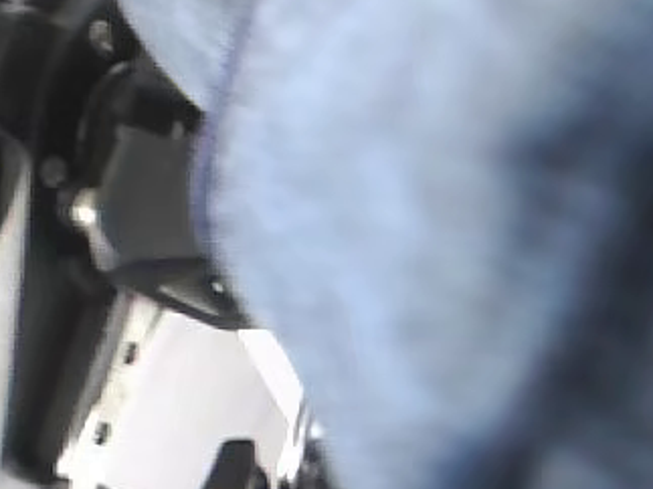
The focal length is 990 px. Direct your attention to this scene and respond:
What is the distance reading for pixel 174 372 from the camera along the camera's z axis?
2.789 ft

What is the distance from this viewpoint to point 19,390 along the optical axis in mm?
186

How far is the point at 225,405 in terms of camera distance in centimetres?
87.4

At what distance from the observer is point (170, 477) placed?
0.873 m
